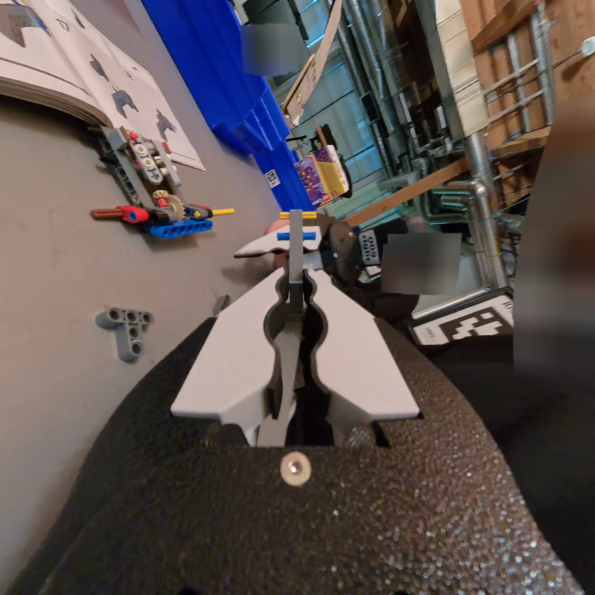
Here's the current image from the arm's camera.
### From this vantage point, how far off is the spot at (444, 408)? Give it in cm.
6.5 centimeters

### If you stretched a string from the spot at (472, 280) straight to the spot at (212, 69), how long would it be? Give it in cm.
469.9 centimeters

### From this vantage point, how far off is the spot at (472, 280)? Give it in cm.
401.6 centimeters

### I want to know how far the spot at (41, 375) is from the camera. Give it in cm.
8.7 centimeters

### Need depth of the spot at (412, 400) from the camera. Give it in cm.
6.8 centimeters

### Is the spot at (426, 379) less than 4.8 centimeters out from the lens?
no

